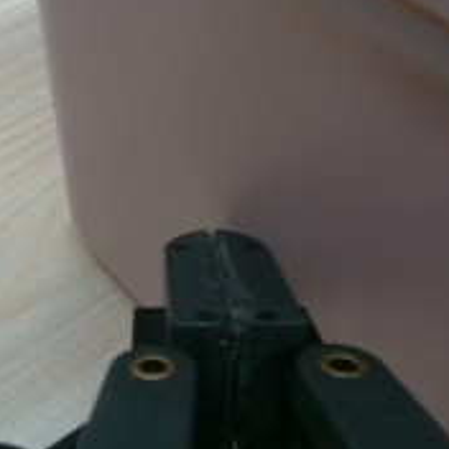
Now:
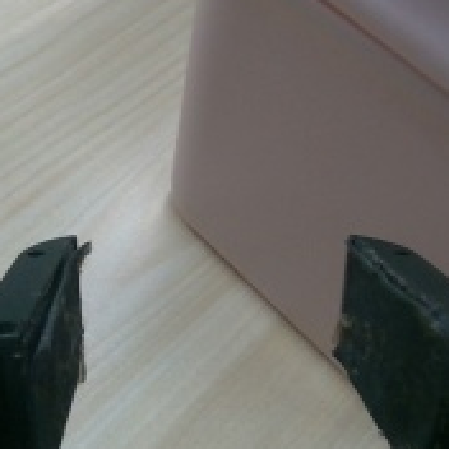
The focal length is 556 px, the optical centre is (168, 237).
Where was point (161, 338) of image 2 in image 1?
[39, 391]
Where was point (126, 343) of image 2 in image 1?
out of view
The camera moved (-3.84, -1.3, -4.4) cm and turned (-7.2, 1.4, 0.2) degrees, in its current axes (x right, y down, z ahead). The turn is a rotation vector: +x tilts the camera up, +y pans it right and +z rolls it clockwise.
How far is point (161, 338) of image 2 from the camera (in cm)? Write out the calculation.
Match in image 1: (39, 391)
Lens distortion: small
With the camera's turn undone = (39, 391) rotated by (7.2, -1.4, -0.2) degrees = (29, 319)
Shift in x = 29 - 161 = -132 px
Pixels from centre = 29 - 168 = -139 px
Depth = (focal length * move right - pixels from centre * move ahead) / shift = (556 * (-3.84) - (-139) * (-4.4)) / (-132) = (-2135.04 - 611.6) / (-132) = -2746.64 / (-132) = 20.8 cm
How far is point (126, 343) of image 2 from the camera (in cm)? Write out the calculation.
Match in image 1: out of view, so can't triangulate
Depth by eye ~ 20.4 cm
